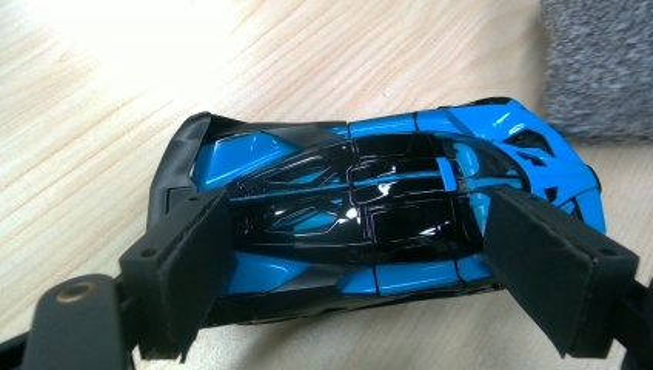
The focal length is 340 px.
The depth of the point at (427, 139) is 104 mm.
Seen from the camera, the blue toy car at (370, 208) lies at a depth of 90 mm.
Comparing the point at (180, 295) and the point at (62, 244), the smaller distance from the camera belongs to the point at (180, 295).
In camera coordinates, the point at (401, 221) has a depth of 90 mm.
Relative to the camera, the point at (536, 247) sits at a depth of 71 mm.
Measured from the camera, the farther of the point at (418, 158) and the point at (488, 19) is the point at (488, 19).
